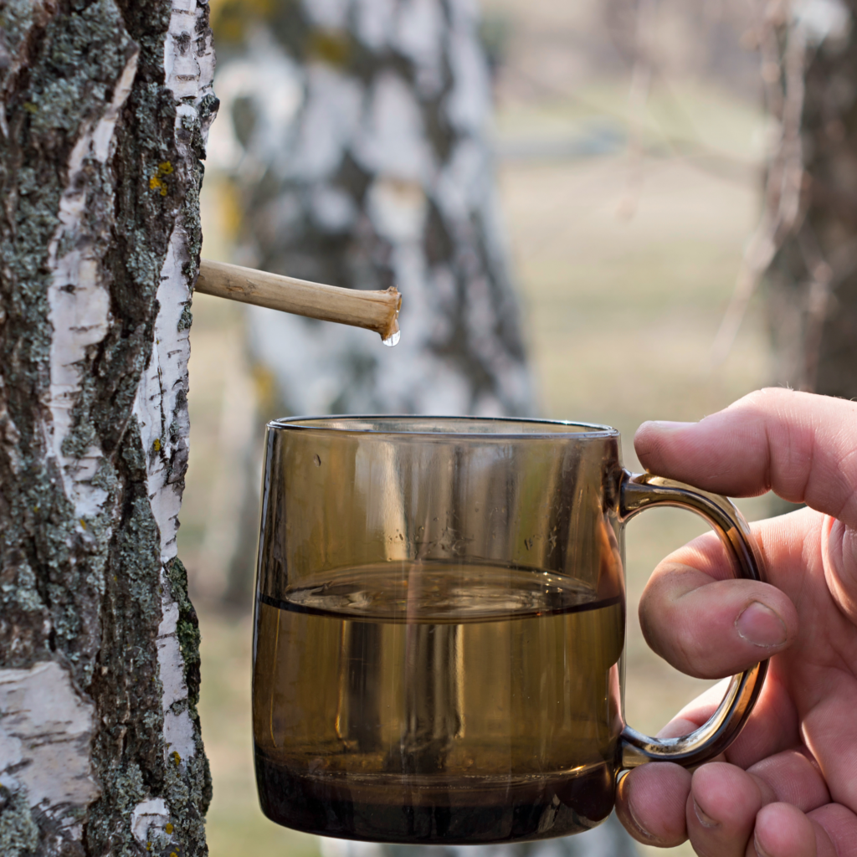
Say how far the mug rim at [438, 432] is from the glass mug at [455, 629]. No need to be exact. Reply in plain English.

4 cm

From the camera, how far is the mug rim at [438, 432]? No need to be exact. Reply in plain English.

Somewhere near 30 cm.

Give the depth of the glass mug at [455, 629] relative to the camera. No need to be exact. Reply in plain English.

30 cm.

